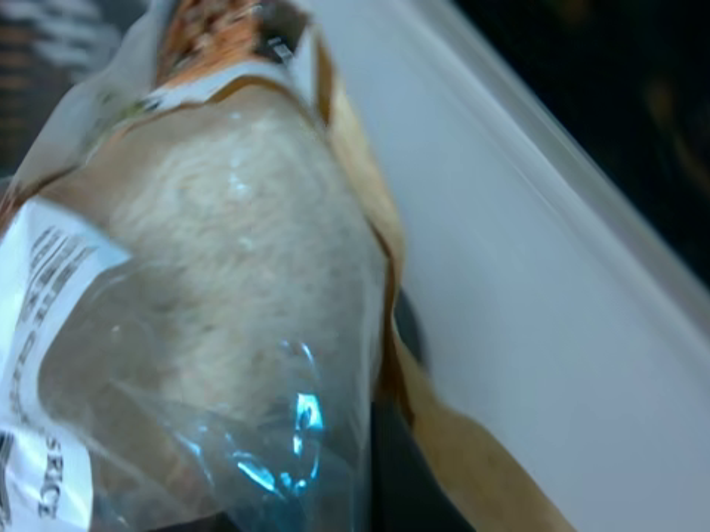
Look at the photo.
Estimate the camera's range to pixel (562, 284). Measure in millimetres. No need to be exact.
408
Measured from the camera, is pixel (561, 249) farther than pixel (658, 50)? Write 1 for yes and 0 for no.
0
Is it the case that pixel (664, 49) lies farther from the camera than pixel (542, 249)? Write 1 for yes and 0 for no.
1
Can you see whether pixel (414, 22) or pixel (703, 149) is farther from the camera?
pixel (703, 149)
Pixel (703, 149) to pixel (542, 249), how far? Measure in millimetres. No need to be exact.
1498
